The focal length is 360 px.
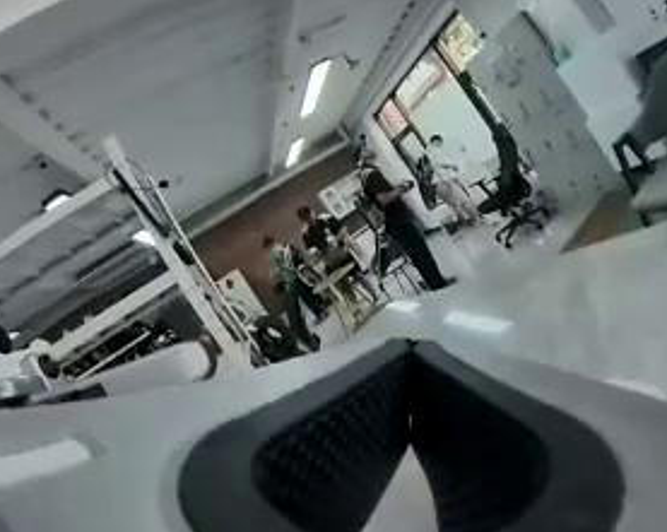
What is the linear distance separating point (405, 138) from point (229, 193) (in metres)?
2.352

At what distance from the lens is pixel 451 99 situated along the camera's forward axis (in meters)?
3.847

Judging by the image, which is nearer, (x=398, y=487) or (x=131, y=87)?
(x=398, y=487)

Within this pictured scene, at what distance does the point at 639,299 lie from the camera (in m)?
0.310

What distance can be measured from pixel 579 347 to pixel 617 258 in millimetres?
157

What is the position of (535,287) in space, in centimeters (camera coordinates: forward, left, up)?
(50.7, -30.2, -4.5)

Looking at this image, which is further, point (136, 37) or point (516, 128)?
point (516, 128)

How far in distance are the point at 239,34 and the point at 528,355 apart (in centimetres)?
297.7

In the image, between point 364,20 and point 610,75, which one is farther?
point 364,20

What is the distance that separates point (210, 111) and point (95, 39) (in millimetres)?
1746

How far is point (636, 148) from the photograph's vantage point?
101.7 centimetres

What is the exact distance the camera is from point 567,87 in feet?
7.358

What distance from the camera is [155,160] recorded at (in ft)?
12.444

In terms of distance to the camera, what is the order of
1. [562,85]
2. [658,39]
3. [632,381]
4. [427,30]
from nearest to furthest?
[632,381] → [658,39] → [562,85] → [427,30]

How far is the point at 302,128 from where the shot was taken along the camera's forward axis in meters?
4.523

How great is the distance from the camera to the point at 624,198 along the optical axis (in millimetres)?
2215

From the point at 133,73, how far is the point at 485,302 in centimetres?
274.6

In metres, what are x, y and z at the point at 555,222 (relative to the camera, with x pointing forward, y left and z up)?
(3.054, -2.092, 0.333)

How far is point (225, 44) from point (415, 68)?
99.88 inches

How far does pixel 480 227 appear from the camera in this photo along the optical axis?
4.029m

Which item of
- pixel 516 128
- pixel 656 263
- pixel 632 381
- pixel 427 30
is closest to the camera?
pixel 632 381

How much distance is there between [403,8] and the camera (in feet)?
11.188

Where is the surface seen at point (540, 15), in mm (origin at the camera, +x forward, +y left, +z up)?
(2080, -1584, 1923)
